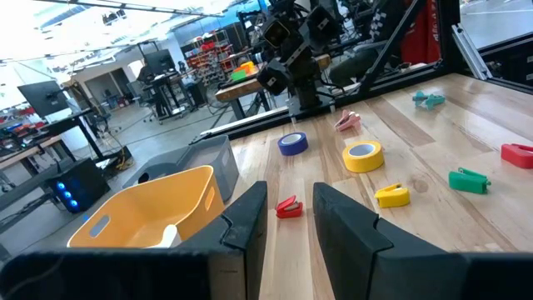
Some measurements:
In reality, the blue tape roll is 6.0 centimeters wide.
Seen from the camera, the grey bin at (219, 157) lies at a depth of 49.6 centimeters.
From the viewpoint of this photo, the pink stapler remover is 59.2 centimeters away.
